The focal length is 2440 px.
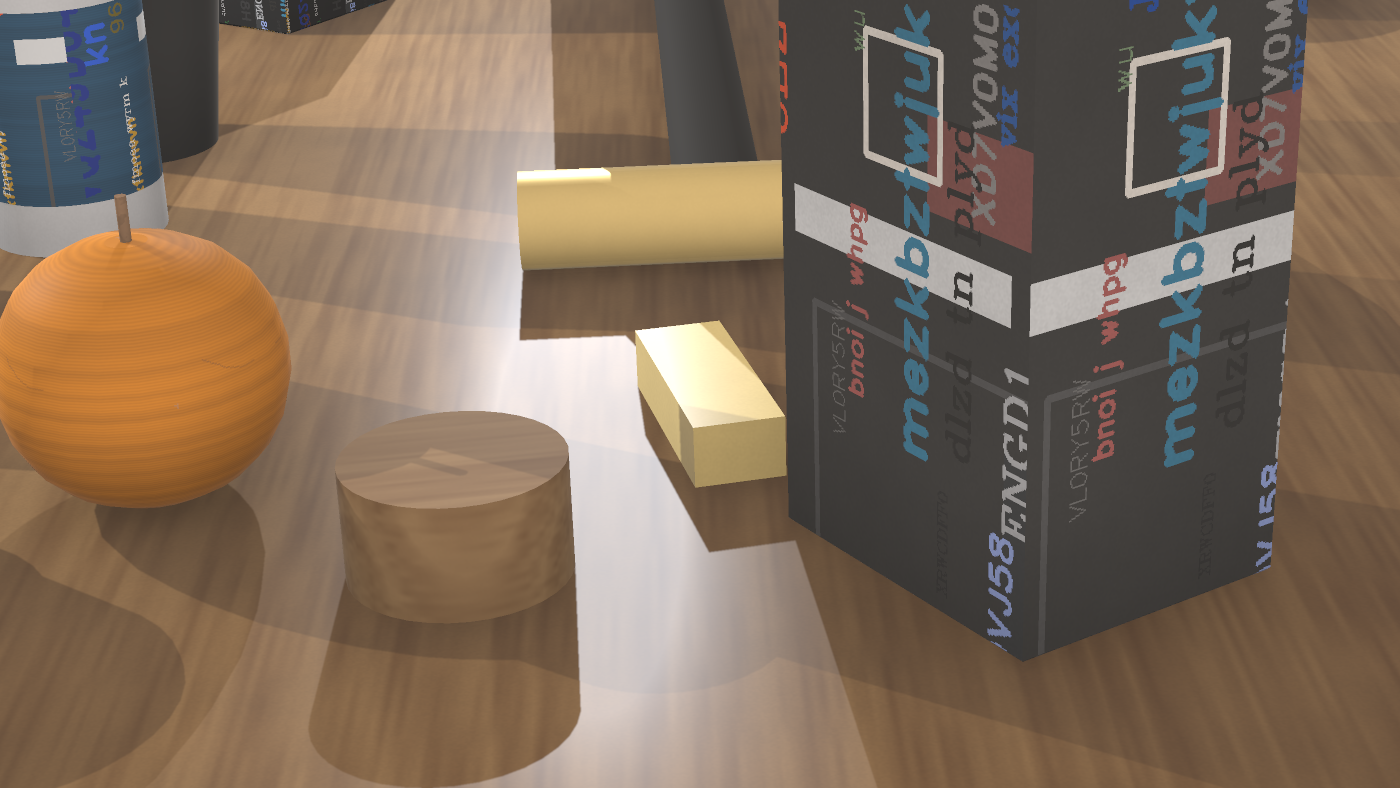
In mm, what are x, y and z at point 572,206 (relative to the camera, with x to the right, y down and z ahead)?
(-34, -50, 651)

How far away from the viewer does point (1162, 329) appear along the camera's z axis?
0.451 metres

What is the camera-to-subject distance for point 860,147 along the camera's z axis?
463mm

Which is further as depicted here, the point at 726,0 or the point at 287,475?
the point at 726,0

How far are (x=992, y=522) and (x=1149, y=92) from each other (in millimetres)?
85

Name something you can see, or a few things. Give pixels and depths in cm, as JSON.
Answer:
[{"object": "block", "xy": [710, 404], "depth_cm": 54.1}, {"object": "cylinder", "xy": [456, 516], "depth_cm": 47.3}]

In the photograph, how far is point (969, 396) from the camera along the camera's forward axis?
1.486 ft

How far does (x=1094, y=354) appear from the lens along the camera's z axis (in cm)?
44.4

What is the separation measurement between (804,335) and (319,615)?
0.112 metres

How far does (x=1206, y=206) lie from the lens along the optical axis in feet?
1.468

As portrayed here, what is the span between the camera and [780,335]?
24.26 inches

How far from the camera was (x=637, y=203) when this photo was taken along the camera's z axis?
651 millimetres

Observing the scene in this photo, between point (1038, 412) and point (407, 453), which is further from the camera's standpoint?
point (407, 453)

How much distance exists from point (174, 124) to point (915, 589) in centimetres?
36.9

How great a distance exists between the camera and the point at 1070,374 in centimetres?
44.2

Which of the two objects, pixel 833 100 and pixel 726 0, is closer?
pixel 833 100

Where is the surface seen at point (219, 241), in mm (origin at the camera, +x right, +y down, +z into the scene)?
(-137, -43, 696)

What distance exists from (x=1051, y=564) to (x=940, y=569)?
1.08 inches
